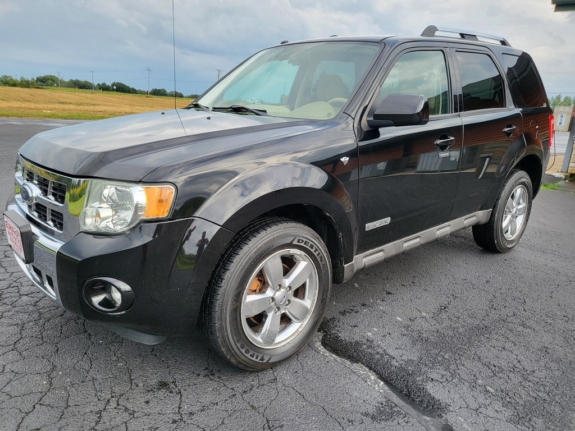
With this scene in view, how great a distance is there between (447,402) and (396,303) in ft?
3.61

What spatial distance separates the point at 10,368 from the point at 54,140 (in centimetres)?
122

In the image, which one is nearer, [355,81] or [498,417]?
[498,417]

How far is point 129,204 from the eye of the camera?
1854mm

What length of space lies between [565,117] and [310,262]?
29.5 ft

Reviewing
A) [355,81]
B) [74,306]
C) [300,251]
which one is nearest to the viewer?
[74,306]

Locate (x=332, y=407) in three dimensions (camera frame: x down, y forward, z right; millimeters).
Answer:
(941, 2102, 222)

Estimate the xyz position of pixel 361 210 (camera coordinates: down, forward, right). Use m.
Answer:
(-0.03, 2.66, 0.46)

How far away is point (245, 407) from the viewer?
2078 mm

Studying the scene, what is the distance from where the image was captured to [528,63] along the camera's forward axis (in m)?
4.32

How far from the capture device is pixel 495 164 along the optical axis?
3715 millimetres

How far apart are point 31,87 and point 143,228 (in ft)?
237

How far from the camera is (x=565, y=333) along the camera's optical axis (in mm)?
2928

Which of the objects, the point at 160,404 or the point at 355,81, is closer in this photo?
the point at 160,404

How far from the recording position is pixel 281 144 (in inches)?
88.4

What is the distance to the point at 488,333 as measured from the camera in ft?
9.42

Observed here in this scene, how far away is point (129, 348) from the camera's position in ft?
8.16

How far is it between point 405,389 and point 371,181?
1200 mm

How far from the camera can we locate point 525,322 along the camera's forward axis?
305 centimetres

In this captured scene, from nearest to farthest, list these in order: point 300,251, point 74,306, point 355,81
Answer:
point 74,306
point 300,251
point 355,81

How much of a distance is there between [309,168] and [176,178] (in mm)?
744

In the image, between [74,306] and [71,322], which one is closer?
[74,306]

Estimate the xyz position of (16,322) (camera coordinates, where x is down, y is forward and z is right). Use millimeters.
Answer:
(664, 2660, -1683)
